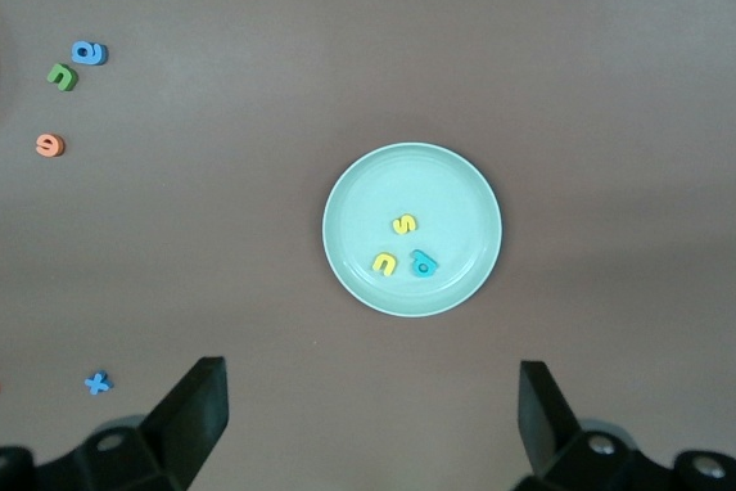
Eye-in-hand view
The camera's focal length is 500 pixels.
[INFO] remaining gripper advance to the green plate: 39.9 centimetres
